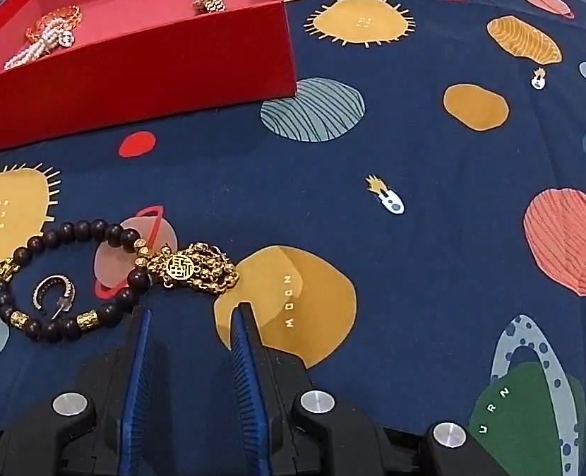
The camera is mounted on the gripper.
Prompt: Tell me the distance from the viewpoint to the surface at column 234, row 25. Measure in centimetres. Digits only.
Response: 17.1

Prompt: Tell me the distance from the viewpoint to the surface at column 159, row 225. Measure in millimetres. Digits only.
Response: 168

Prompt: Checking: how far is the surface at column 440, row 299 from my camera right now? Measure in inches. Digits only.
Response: 5.4

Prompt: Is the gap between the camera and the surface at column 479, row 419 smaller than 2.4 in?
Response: no

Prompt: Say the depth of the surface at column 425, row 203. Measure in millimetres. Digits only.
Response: 162

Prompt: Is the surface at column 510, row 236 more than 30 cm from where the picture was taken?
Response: no

